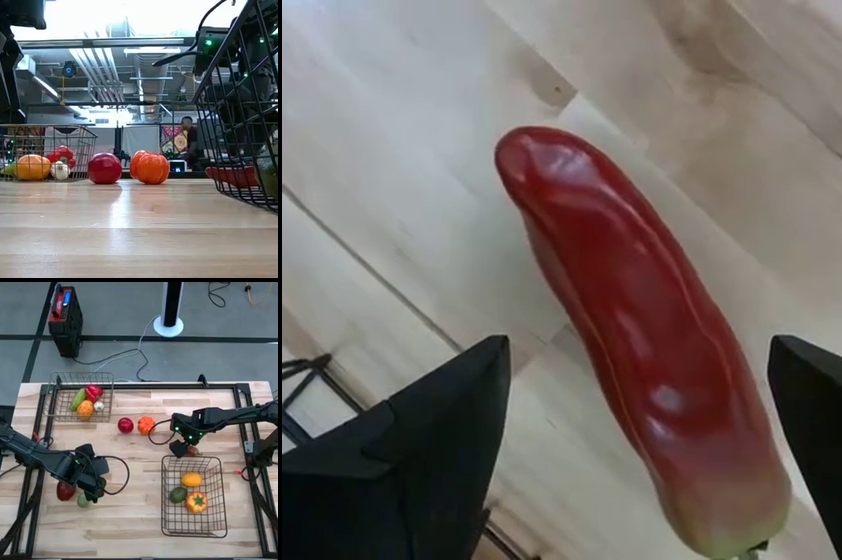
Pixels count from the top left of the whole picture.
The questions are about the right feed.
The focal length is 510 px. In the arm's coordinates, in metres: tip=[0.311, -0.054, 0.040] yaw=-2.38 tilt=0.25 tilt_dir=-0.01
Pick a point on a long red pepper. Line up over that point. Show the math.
Long red pepper: pixel (645, 350)
Spot straight below the gripper: (656, 342)
Error right in the picture: about -0.003 m
Error up in the picture: about -0.001 m
Picture right, in the arm's axes = (cos(yaw), sin(yaw)) = (cos(-2.38), sin(-2.38)) = (-0.724, -0.690)
Picture up, in the arm's axes = (-sin(yaw), cos(yaw)) = (0.690, -0.724)
Move = error right * picture right + error up * picture up = -0.003 * (-0.724, -0.690) + (-0.001) * (0.690, -0.724) = (0.001, 0.003) m
Target = tip + move = (0.311, -0.054) + (0.001, 0.003) = (0.312, -0.051) m
Length of the move = sqrt(0.001^2 + 0.003^2) = 0.003 m
Lined up already (within 0.02 m)? 0.003 < 0.02, so yes
